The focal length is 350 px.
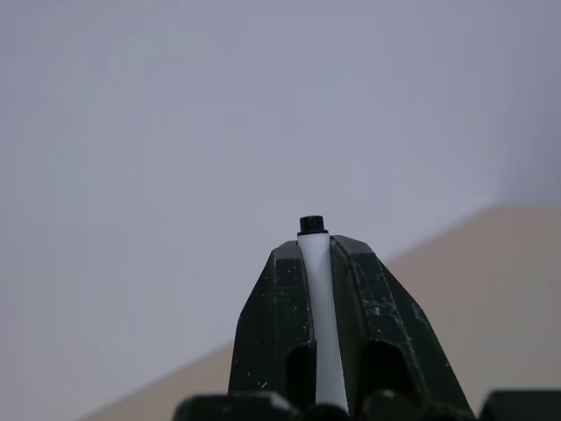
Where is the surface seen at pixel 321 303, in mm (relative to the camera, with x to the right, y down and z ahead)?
(11, 24, 91)

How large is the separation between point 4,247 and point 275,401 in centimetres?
53.0

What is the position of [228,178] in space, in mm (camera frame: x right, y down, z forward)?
(-80, -52, 533)

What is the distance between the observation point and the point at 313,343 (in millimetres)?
60

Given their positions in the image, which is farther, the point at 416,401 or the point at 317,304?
the point at 317,304

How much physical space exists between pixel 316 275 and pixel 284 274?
0.85 inches

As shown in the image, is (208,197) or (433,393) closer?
(433,393)

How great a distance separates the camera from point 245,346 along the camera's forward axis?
61mm

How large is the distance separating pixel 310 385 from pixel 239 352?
1.5 cm

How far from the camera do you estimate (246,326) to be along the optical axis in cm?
6.4

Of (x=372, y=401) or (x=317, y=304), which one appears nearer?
(x=372, y=401)

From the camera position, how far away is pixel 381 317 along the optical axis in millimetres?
63

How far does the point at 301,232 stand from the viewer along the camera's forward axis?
9.9cm

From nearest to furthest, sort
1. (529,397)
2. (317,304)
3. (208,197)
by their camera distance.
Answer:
(529,397) → (317,304) → (208,197)

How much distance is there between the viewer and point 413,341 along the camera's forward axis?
0.197 feet

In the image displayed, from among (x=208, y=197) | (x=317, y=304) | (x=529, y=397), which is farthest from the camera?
(x=208, y=197)

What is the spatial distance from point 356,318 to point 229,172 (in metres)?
0.48

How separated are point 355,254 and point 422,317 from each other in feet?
0.07

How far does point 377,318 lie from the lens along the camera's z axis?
0.06m

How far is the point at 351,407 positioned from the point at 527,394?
34mm

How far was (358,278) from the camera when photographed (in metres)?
0.07

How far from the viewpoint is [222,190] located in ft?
1.75

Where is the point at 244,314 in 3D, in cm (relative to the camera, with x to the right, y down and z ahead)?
(-0.7, 2.0, 6.6)
